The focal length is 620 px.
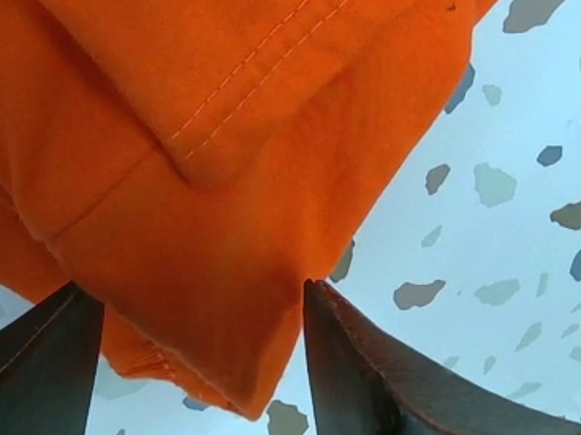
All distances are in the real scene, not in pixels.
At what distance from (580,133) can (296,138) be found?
0.361 ft

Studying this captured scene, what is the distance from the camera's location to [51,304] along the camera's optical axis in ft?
0.39

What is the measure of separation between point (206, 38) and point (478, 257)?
13.7cm

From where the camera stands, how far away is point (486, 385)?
25.4 centimetres

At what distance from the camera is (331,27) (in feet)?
0.40

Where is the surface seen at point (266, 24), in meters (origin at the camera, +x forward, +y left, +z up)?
(0.117, 0.005, 0.037)

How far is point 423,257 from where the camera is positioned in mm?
205

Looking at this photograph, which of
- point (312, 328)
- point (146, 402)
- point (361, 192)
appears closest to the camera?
point (312, 328)

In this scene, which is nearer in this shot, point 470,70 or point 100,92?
point 100,92

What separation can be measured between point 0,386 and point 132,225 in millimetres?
53

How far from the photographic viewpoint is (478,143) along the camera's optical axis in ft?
0.62

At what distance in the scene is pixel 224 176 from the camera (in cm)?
13.2

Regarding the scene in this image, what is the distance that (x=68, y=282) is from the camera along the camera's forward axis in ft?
0.44

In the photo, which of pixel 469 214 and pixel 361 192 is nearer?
pixel 361 192

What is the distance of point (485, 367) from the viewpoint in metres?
0.25

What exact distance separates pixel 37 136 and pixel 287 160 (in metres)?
0.06

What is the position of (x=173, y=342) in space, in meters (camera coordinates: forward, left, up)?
(0.144, 0.028, -0.029)

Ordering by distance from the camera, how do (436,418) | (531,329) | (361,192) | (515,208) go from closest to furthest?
1. (436,418)
2. (361,192)
3. (515,208)
4. (531,329)

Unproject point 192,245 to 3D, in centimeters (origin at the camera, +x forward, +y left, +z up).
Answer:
(13.8, 2.2, -0.6)

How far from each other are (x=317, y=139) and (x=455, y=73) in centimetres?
3.6

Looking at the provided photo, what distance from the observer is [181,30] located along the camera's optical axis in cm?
11.2

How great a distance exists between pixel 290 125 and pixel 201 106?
3.0 cm

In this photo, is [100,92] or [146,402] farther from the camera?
[146,402]
